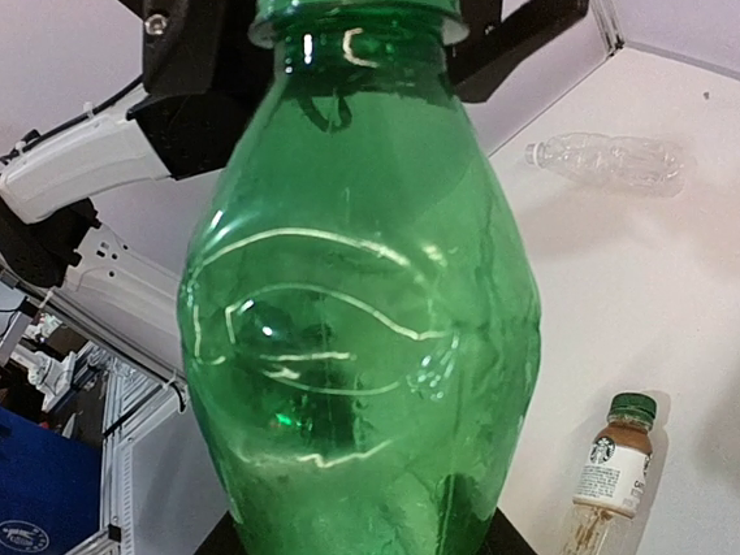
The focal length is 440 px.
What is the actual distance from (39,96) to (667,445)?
0.79 m

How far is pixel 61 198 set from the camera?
0.29m

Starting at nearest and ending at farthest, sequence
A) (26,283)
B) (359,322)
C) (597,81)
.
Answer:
(359,322) < (26,283) < (597,81)

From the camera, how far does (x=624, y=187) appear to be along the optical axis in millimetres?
469

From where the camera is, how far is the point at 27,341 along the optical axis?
3.261ft

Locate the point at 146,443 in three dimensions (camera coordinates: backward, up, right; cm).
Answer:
(-70.8, -30.9, -41.0)

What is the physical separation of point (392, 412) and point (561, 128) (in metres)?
0.66

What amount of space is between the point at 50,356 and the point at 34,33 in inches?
39.30

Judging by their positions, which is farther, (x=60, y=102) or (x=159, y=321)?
(x=60, y=102)

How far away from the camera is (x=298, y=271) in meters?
0.05

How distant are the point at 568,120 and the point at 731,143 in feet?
0.82

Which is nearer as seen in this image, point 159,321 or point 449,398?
point 449,398

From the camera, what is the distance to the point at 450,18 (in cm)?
5.2

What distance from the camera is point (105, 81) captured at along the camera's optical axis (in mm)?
459

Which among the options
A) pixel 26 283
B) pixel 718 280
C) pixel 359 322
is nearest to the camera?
pixel 359 322

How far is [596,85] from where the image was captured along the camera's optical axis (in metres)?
0.60

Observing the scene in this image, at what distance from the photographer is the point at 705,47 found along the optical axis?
484 mm

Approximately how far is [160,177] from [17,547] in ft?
4.00

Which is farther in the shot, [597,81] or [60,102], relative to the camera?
[597,81]

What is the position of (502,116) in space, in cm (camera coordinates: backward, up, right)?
(-68.4, 26.7, 22.2)

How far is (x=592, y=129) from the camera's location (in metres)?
0.56

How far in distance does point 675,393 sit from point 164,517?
69.0 centimetres

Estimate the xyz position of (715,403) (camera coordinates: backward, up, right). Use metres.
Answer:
(-0.288, -0.108, 0.294)
